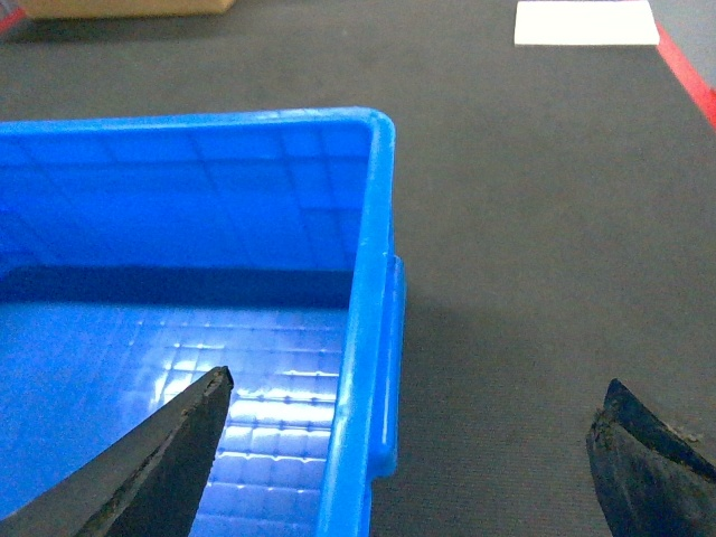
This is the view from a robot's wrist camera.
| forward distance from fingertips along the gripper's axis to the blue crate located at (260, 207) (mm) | 247 |
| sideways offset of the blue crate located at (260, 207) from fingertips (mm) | 95 left |
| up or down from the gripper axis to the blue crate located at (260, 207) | down |
